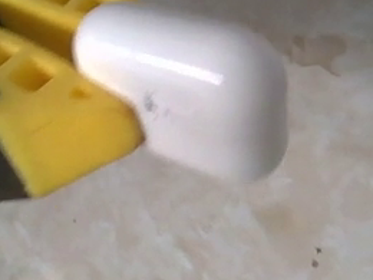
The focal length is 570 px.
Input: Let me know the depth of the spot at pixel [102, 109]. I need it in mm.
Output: The camera is 141 mm from the spot at pixel [102, 109].
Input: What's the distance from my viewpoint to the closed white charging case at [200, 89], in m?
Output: Depth: 0.127 m.
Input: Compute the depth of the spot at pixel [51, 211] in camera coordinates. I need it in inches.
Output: Estimated at 17.9 in.
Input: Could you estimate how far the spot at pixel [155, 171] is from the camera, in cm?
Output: It's roughly 41.5 cm from the lens.
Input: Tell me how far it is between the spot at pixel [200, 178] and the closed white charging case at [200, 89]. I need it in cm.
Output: approx 27.0 cm
